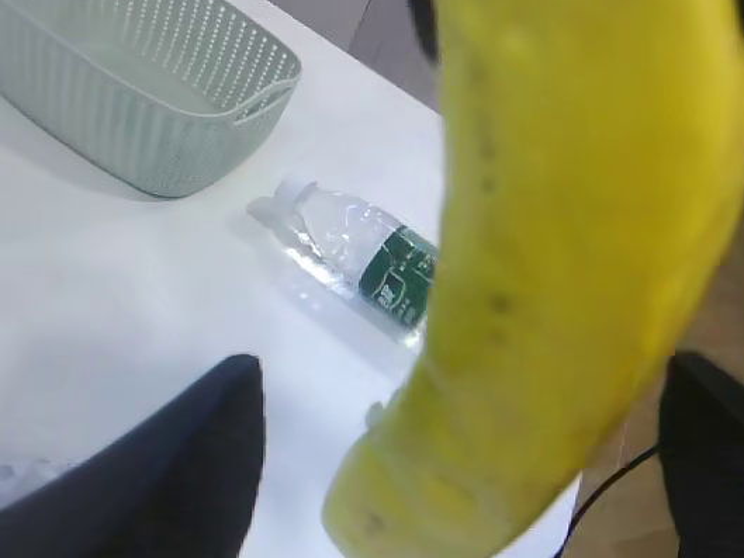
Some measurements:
<question>whats the distance gripper tips -> the banana at 605,68</question>
<answer>approximately 2.6 inches</answer>
